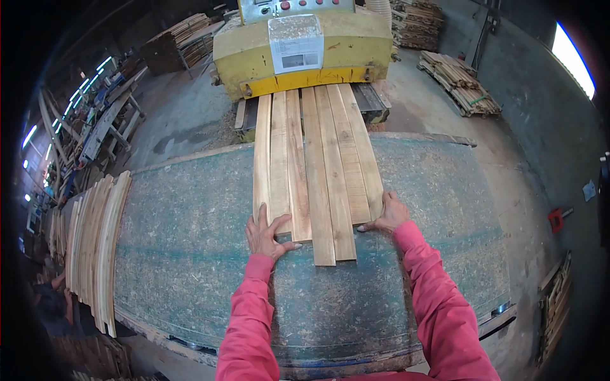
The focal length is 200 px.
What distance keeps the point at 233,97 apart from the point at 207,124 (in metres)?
1.603

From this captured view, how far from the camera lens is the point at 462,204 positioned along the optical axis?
546 mm

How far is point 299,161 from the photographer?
1.966 ft

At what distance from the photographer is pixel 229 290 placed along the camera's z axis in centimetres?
46.6

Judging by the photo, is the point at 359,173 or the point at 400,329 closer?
the point at 400,329

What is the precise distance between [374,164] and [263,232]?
38.0 cm

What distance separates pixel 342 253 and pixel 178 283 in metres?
0.521

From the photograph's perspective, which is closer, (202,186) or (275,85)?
(202,186)

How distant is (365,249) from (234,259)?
14.30 inches

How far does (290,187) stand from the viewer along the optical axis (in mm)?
560

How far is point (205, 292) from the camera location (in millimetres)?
458

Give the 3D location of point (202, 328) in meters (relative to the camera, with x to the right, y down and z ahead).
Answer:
(-0.334, 0.372, 0.408)

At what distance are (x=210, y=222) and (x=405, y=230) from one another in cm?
55.7

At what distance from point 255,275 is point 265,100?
0.705 metres

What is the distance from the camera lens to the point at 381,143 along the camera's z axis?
65.0 centimetres

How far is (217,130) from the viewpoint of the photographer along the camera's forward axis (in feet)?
6.078

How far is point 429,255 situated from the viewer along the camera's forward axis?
0.354 meters

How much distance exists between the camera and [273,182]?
572 mm

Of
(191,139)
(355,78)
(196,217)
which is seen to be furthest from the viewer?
(191,139)

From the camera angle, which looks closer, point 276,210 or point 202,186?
point 276,210

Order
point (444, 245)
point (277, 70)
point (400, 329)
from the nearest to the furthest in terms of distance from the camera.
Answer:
point (400, 329)
point (444, 245)
point (277, 70)

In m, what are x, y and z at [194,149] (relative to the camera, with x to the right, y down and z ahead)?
(-1.297, -0.554, 1.744)

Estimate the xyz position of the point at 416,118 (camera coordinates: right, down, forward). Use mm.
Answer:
(1112, -916, 1812)
